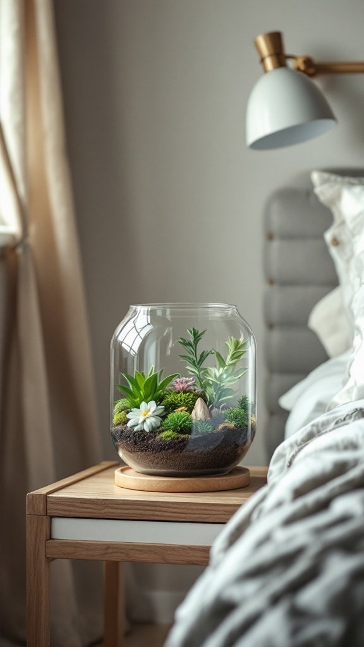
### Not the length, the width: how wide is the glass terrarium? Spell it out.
twenty-two centimetres

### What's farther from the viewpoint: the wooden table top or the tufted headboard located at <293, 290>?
the tufted headboard

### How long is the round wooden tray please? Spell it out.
twenty-one centimetres

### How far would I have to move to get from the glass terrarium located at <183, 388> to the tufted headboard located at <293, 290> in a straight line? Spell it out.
sixty-eight centimetres

